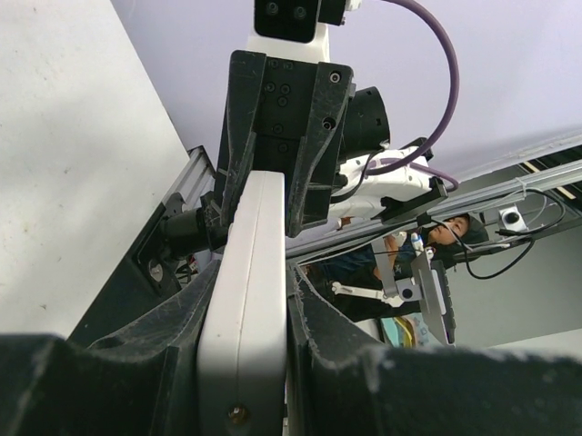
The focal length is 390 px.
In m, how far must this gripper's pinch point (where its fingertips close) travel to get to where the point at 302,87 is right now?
0.14

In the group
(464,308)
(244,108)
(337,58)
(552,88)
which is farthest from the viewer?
(464,308)

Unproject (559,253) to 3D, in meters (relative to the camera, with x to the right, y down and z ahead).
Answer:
(2.016, 0.271, 3.045)

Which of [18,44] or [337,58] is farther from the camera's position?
[337,58]

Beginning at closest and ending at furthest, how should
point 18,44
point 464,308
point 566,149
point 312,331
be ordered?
point 312,331, point 18,44, point 566,149, point 464,308

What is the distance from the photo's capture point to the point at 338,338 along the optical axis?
7.9cm

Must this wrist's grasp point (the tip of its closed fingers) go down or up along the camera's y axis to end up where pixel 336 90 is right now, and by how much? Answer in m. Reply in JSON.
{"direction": "up", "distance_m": 0.096}

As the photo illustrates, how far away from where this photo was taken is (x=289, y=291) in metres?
0.11

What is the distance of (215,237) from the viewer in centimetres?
52.4

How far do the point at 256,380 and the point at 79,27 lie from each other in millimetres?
590

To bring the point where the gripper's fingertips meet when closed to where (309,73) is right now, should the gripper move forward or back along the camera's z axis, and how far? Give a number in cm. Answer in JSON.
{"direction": "forward", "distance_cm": 9.9}

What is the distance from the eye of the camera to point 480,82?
0.80 m

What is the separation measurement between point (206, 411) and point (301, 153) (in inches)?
6.45

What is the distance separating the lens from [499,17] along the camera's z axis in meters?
0.73

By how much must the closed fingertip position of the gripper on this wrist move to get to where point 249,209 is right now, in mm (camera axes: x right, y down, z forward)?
(-3, -22, 7)

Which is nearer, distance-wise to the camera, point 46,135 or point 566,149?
point 46,135

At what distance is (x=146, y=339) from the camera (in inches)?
2.86

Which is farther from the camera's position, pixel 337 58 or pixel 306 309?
pixel 337 58

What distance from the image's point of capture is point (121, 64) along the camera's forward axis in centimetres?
59.8

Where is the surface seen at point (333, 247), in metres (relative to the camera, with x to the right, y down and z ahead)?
(0.095, 0.067, 0.900)

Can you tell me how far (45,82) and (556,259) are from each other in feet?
11.38

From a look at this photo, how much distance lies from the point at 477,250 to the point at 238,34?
0.61 m

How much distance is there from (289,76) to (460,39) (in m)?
0.64

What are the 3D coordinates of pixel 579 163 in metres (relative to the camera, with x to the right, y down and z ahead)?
(0.565, -0.108, 0.798)

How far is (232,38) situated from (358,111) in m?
0.49

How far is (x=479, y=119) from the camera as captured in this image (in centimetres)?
84.1

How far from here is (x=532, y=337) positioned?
8.779 feet
